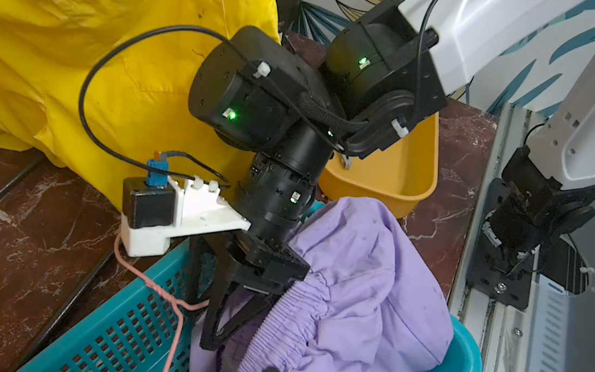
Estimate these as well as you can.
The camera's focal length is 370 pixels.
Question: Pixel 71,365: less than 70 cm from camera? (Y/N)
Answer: Y

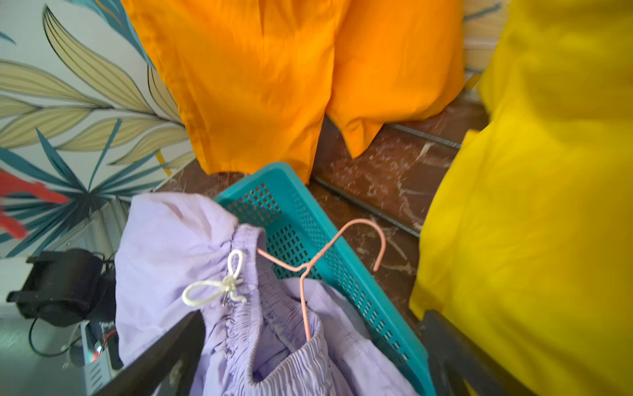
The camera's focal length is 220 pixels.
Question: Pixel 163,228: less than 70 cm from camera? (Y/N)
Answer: Y

